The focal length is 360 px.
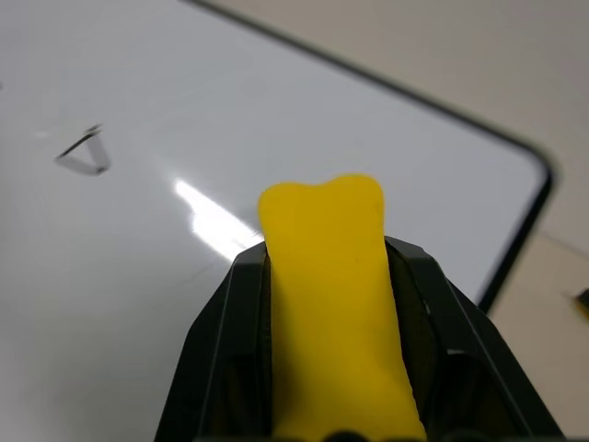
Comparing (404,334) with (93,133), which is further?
(93,133)

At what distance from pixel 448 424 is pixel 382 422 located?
0.012m

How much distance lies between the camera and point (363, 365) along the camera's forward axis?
7.7cm

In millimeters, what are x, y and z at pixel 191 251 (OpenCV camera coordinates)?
(-34, 11, 126)

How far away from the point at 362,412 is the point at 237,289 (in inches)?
1.39

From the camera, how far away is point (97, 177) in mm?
142

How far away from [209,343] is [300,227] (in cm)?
3.8

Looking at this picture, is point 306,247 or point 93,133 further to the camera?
point 93,133

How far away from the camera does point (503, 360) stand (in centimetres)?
6.2

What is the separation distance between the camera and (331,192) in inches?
3.81

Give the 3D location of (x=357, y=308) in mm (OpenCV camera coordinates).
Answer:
(15, 20, 82)

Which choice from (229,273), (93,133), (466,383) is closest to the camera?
(466,383)

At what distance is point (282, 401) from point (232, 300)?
0.080ft

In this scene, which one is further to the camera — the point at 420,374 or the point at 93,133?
the point at 93,133

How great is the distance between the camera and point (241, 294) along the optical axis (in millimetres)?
75

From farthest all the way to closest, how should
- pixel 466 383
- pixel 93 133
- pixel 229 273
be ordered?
pixel 93 133, pixel 229 273, pixel 466 383

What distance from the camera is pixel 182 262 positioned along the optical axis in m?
0.123

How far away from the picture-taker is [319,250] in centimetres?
8.9

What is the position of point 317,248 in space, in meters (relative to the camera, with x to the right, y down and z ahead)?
(0.007, 0.007, 0.089)

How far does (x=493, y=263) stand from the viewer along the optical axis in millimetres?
115

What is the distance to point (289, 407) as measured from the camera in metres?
0.076

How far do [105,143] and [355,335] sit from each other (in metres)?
0.127
